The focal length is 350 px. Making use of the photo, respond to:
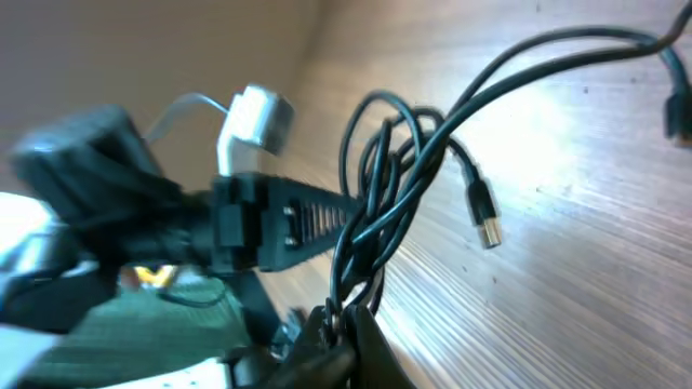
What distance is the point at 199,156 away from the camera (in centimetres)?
86.8

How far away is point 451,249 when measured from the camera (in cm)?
41.1

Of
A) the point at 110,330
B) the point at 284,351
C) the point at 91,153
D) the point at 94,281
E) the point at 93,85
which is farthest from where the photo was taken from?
the point at 110,330

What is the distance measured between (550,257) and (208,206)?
30.0cm

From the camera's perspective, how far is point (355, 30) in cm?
70.7

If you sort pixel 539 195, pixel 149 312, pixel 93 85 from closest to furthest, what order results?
pixel 539 195
pixel 93 85
pixel 149 312

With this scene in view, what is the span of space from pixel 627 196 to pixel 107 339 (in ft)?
3.421

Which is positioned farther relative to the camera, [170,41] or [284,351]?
[170,41]

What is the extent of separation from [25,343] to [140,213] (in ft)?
0.418

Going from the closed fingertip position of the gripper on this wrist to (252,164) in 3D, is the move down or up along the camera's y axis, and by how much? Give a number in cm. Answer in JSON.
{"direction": "up", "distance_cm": 5.7}

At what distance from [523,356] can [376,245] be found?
30.2cm

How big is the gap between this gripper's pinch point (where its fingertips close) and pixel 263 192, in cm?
15.4

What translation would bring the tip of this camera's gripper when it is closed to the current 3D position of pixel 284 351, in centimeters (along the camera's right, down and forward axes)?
(-10.0, 23.9, 51.0)

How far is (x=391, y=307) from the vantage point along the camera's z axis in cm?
46.8

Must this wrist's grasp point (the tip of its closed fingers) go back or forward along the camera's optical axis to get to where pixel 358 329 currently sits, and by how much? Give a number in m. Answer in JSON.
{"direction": "back", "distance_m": 0.019}

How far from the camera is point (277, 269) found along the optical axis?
23.3 cm

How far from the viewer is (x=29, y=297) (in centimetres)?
23.5

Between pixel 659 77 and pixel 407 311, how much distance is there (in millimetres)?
342

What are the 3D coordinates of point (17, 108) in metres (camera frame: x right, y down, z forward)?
(-0.647, -0.170, 0.692)

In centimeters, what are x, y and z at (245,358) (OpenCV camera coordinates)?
(-12.5, 21.3, 45.1)

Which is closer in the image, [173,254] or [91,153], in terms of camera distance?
[91,153]

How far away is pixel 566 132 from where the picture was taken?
0.333m

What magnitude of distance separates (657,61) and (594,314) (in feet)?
0.707

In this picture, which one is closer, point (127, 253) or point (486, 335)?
point (127, 253)

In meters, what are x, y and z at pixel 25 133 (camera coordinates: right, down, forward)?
(-0.648, -0.123, 0.710)

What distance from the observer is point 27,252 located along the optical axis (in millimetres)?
242

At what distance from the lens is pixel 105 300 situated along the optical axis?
258mm
